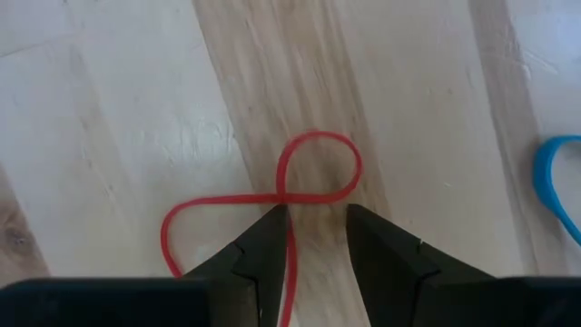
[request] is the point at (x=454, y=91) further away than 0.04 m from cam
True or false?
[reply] true
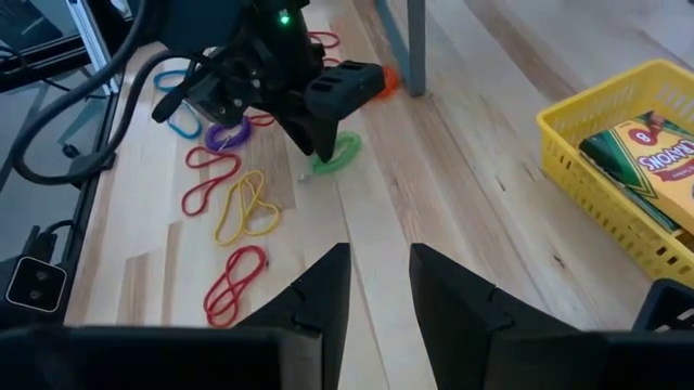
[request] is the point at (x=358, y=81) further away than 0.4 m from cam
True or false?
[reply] false
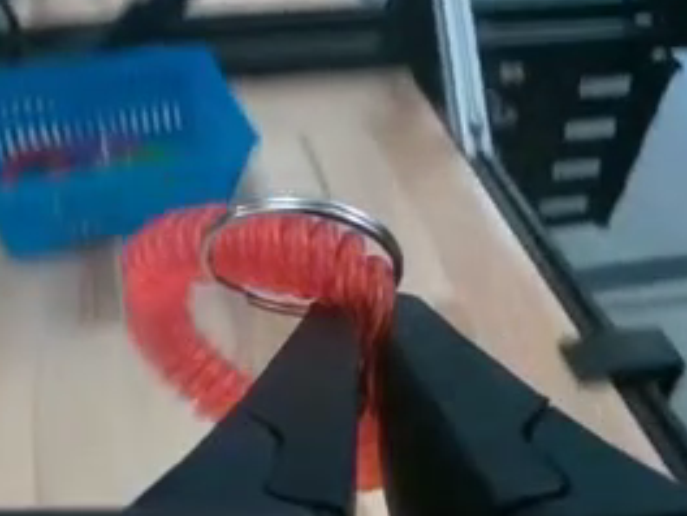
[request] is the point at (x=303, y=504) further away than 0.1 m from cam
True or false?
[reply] false
